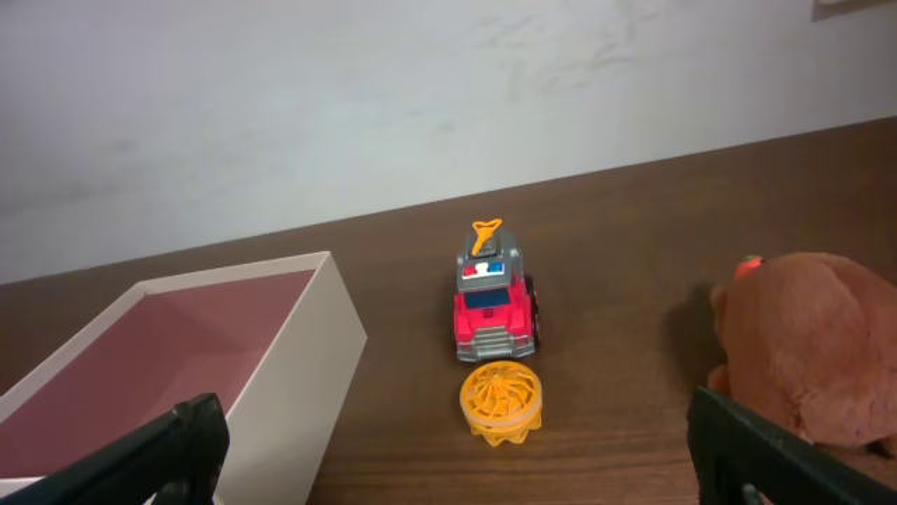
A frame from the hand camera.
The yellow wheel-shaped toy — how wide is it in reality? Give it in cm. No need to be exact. 5
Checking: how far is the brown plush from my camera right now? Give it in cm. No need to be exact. 21
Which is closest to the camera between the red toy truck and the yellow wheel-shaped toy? yellow wheel-shaped toy
